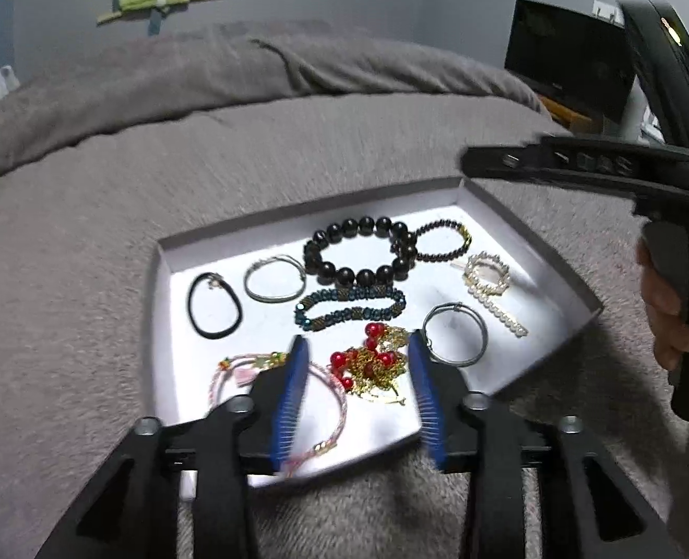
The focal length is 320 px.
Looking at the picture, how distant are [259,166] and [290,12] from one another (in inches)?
79.89

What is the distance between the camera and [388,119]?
0.500 m

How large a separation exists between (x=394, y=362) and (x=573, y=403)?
13.1 cm

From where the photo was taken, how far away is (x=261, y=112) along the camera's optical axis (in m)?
0.504

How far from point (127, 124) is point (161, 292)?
487mm

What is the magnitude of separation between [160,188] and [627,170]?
41.6cm

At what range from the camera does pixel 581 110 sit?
3.311 feet

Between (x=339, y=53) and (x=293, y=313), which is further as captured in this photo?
(x=339, y=53)

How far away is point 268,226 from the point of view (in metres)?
0.254

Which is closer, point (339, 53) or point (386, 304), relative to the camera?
point (386, 304)

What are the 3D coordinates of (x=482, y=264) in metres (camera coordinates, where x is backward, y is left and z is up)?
(-0.257, -0.118, 0.012)

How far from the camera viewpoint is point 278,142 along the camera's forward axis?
41.4 centimetres

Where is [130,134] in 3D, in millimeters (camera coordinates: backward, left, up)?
(-446, 393, 255)

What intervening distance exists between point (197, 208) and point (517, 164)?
0.959 ft

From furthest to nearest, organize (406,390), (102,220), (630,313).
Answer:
(102,220), (630,313), (406,390)

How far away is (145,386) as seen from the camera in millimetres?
142

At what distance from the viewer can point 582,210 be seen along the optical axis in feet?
1.102

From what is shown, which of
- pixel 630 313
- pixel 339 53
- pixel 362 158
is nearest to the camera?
pixel 630 313

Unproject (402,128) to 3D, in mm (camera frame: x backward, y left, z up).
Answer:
(-472, -92, 244)

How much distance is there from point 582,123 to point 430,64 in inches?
35.95

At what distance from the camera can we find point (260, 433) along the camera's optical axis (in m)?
0.074

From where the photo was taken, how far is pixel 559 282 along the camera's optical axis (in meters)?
0.221

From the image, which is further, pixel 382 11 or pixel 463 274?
pixel 382 11
